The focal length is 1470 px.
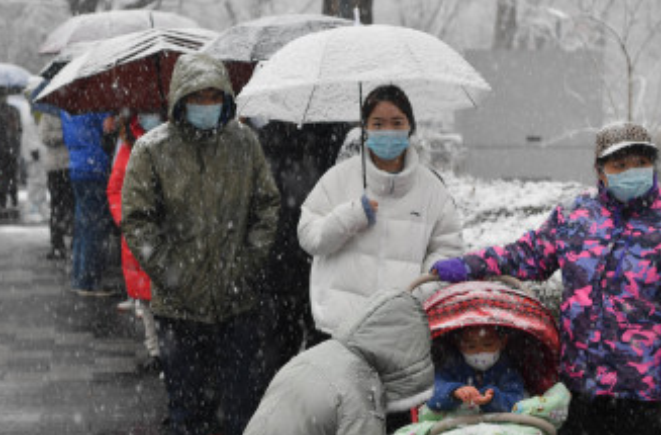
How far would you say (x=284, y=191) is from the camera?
7.85 meters

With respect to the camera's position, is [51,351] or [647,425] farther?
[51,351]

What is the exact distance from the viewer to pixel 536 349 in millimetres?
6021

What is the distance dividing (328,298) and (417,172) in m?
0.66

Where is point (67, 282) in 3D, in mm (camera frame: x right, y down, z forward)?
(-2842, 696, 15805)

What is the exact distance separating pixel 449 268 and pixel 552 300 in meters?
2.33

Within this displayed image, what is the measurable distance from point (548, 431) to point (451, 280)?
72cm

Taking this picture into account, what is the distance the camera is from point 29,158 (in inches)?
1036

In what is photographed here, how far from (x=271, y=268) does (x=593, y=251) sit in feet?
7.20

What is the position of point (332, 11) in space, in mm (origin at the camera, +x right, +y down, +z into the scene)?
(14, -1914, 13851)

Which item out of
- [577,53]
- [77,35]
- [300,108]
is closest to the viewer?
[300,108]

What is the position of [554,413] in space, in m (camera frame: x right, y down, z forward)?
(0.86, 0.75, 5.66)

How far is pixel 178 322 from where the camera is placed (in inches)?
267

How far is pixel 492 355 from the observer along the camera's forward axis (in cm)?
569

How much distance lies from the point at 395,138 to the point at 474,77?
672 millimetres

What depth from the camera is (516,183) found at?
17.5m

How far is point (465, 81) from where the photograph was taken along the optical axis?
661 cm

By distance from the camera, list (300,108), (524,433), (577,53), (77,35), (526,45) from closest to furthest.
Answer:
(524,433), (300,108), (77,35), (577,53), (526,45)

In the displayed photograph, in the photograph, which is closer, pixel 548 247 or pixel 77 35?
pixel 548 247

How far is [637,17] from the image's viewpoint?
35.9 metres

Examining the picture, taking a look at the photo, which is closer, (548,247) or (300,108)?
(548,247)

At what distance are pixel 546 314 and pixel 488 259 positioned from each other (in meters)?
0.33

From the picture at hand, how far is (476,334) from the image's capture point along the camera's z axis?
5.70 metres
